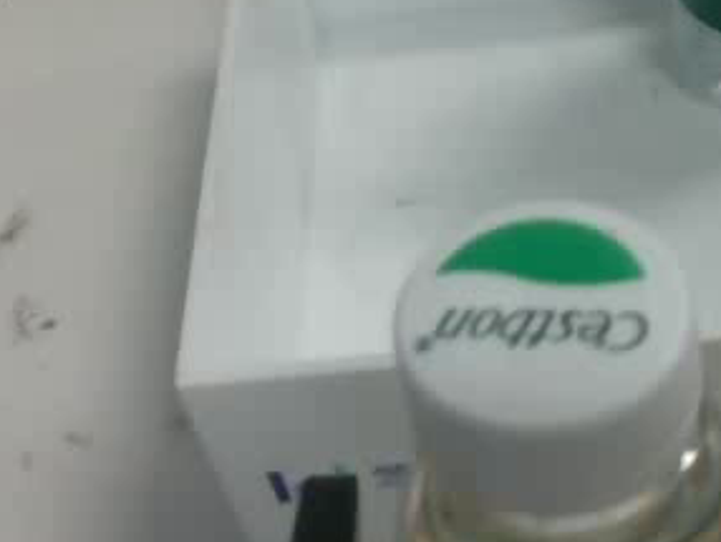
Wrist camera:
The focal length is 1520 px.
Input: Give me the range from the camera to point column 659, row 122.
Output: 43.2 centimeters.
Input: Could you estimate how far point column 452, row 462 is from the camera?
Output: 16.1 centimeters.
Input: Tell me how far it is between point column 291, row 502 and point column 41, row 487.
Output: 8.9 centimeters.
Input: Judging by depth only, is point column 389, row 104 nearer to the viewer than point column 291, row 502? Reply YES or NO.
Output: NO.
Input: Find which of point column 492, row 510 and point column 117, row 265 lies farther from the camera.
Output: Point column 117, row 265.
